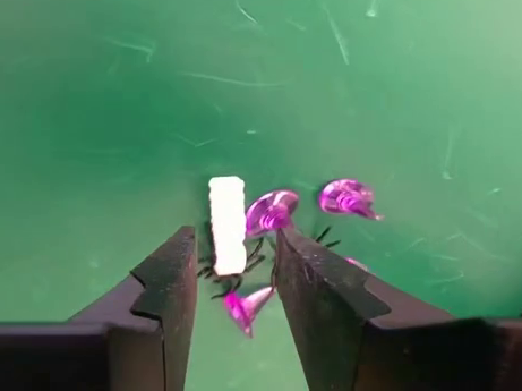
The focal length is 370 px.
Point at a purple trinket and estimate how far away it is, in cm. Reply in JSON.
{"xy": [347, 196], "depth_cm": 15.1}
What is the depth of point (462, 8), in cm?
13.8
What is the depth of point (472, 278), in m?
0.18
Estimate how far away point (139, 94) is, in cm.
12.6
